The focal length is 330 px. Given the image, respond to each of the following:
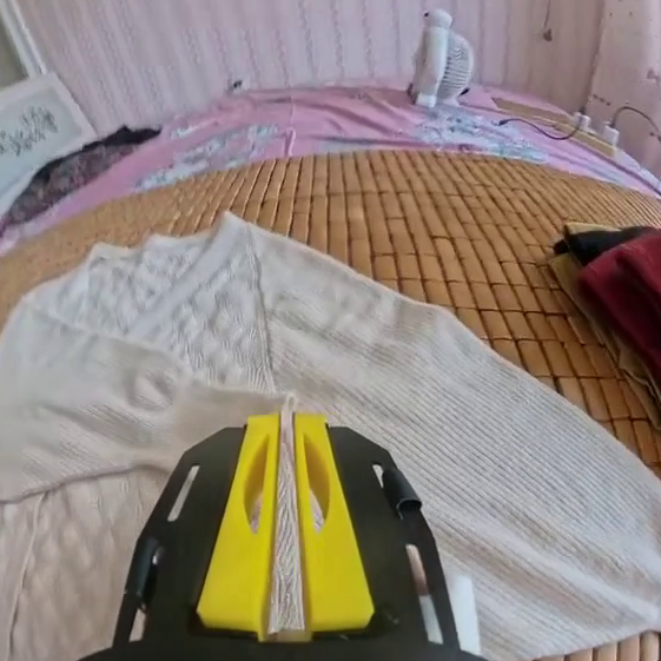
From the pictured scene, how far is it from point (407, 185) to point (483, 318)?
0.30 metres

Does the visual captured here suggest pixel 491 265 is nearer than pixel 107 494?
No

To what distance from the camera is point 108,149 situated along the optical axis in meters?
1.00

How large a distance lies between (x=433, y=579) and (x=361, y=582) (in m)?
0.02

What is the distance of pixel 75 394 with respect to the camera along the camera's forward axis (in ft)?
0.94

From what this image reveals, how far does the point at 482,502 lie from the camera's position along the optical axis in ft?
0.63

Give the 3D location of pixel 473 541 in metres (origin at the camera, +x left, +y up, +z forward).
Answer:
(-0.096, -0.126, 0.172)

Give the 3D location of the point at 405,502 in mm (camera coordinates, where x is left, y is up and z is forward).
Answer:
(-20, -42, 75)

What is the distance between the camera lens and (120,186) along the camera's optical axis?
0.77m

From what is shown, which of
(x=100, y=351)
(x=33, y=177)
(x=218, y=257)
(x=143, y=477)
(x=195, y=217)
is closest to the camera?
(x=143, y=477)

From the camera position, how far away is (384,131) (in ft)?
2.40

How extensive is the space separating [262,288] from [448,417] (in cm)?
23.1

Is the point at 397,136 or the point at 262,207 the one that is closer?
the point at 262,207

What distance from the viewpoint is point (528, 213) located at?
1.498 feet

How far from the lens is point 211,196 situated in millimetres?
572

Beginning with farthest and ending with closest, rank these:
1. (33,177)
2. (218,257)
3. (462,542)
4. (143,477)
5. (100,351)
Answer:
(33,177)
(218,257)
(100,351)
(143,477)
(462,542)

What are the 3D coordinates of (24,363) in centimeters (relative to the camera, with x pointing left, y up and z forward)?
(41.2, -1.8, 32.9)

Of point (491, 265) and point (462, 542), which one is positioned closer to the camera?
point (462, 542)

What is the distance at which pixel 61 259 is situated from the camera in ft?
1.75

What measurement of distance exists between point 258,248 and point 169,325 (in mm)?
147

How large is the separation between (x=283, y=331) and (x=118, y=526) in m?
0.22

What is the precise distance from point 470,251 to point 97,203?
0.87 meters

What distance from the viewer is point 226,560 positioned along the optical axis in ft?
0.18
